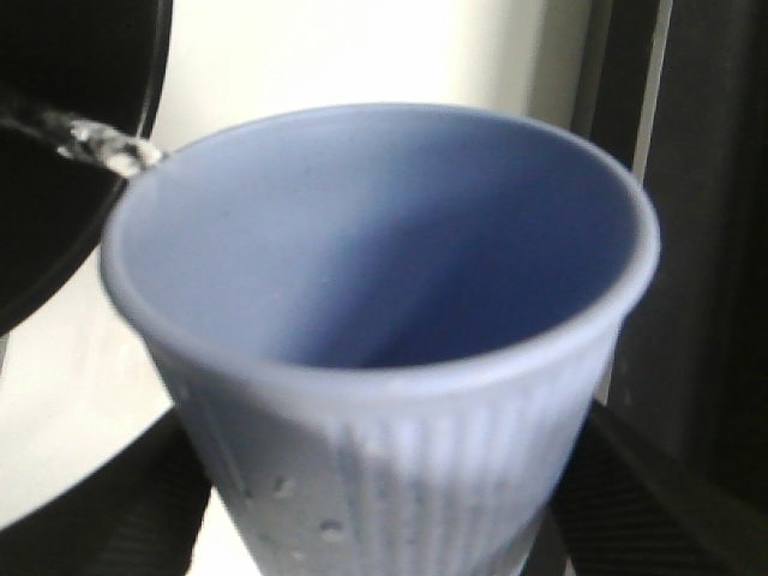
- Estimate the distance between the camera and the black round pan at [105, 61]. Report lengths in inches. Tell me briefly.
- Roughly 7.2 inches.
